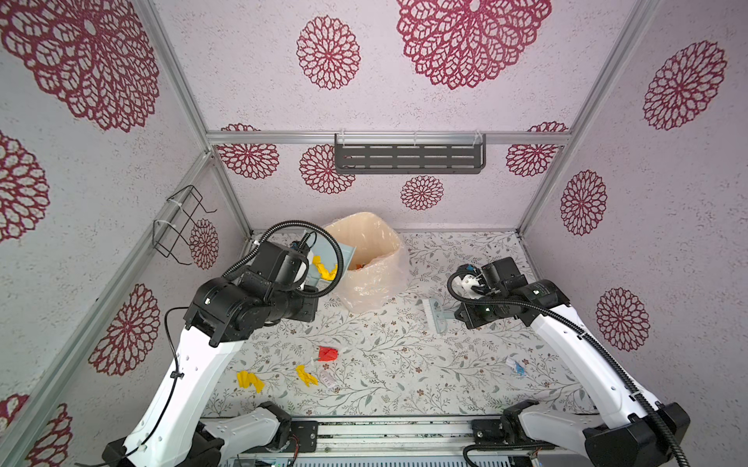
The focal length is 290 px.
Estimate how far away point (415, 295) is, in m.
1.033
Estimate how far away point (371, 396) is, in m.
0.826
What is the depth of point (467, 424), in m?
0.792
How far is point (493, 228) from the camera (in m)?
1.276
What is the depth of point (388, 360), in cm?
89.4
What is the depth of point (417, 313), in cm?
99.3
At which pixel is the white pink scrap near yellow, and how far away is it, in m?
(327, 378), 0.848 m
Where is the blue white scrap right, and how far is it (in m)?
(513, 364), 0.869 m
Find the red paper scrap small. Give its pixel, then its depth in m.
(324, 353), 0.889 m
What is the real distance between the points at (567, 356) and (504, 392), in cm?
43.5
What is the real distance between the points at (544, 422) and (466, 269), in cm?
34.6
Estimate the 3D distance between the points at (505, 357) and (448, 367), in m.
0.180
